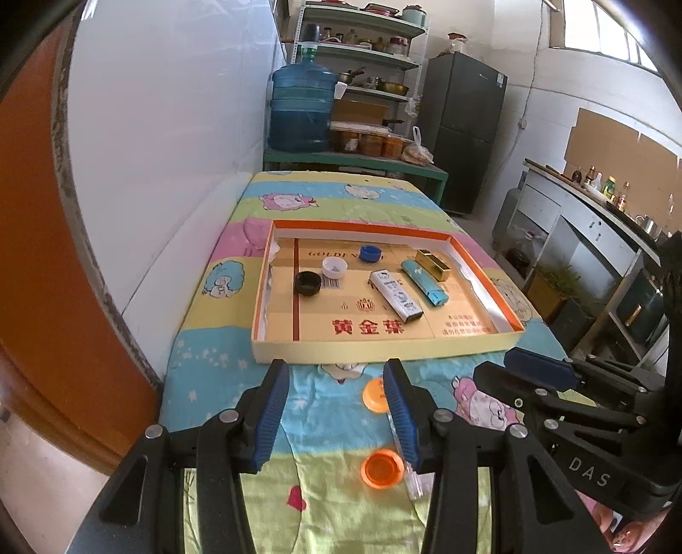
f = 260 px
What depth does the camera see the tray seen at 384,347 at? [mm] A rough figure will do. Return JSON.

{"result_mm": 224}

Is the distance from the camera to the dark fridge seen at 463,128 greater than the distance to point 553,289? Return JSON.

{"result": true}

Estimate the camera's range to point 326,367. [mm] A rough figure will do. Return JSON.

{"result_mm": 228}

Which is at less depth: point 145,191 or point 416,243? Return JSON.

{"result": "point 145,191"}

In this photo, does point 255,164 lie less than 2000 mm from the point the shot was taken from? Return JSON.

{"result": true}

How do point 214,338 and point 397,186 compare, which is closer to the camera? Return JSON.

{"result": "point 214,338"}

Say how far the dark fridge seen at 463,128 is from the tray seen at 384,347. [mm] A rough figure will do. Return JSON.

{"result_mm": 2184}

